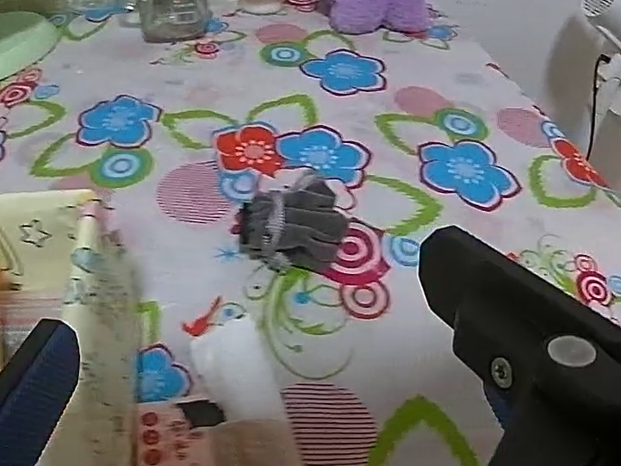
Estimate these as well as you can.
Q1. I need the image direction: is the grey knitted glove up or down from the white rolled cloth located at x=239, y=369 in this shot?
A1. Up

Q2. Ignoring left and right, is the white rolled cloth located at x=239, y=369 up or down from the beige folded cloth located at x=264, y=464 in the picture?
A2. Up

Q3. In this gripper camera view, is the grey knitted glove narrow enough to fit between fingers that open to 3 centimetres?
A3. No

